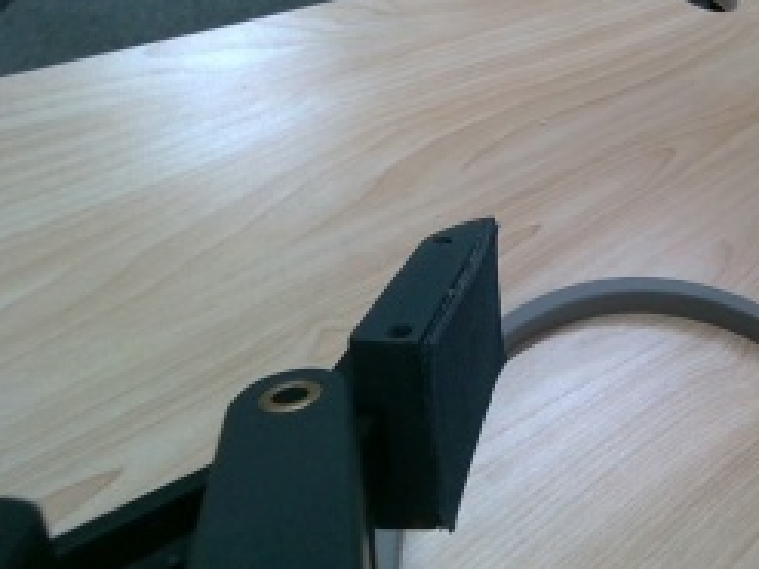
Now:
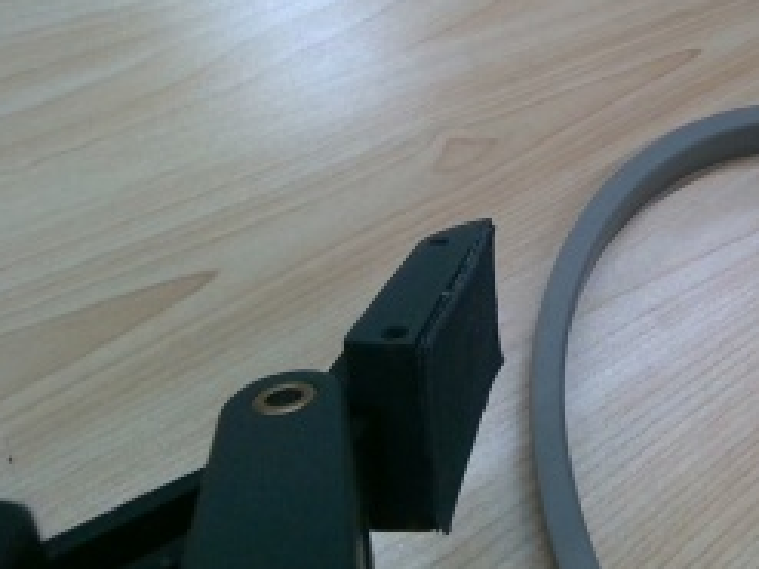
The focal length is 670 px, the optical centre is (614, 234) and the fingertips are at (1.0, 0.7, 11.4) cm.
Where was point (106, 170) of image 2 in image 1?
[25, 385]
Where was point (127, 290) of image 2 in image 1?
[44, 494]
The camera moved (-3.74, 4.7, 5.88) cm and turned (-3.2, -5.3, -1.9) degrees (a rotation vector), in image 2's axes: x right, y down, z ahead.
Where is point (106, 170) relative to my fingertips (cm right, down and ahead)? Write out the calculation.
Match in image 1: (25, 385)
Lens distortion: small
Without the rotation = (25, 385) rotated by (3.2, 5.3, 1.9) degrees = (128, 320)
Disparity in y = 320 − 170 = 150 px
Pixels from centre = 320 − 234 = 86 px
Depth = (focal length × move down − pixels from centre × move ahead) ÷ disparity = (670 × 4.7 − 86 × 5.88) ÷ 150 = (3149 − 505.68) ÷ 150 = 2643.32 ÷ 150 = 17.6 cm
Right of the camera ≈ -13.5 cm
Down from the camera ≈ -1.7 cm
Offset = (right, down, depth) − fingertips = (-13.5, -1.7, 17.6) − (1.0, 0.7, 11.4) = (-14.5, -2.4, 6.2) cm
Between the fingers? no
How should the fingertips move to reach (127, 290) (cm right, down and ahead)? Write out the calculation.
Match in image 1: (44, 494)
Lens distortion: small
Without the rotation = (44, 494) rotated by (3.2, 5.3, 1.9) degrees = (145, 419)
Disparity in y = 419 − 290 = 129 px
Pixels from centre = 419 − 234 = 185 px
Depth = (focal length × move down − pixels from centre × move ahead) ÷ disparity = (670 × 4.7 − 185 × 5.88) ÷ 129 = (3149 − 1087.8) ÷ 129 = 2061.2 ÷ 129 = 16.0 cm
Right of the camera ≈ -11.8 cm
Down from the camera ≈ 1.4 cm
Offset = (right, down, depth) − fingertips = (-11.8, 1.4, 16.0) − (1.0, 0.7, 11.4) = (-12.8, 0.7, 4.6) cm
Between the fingers? no
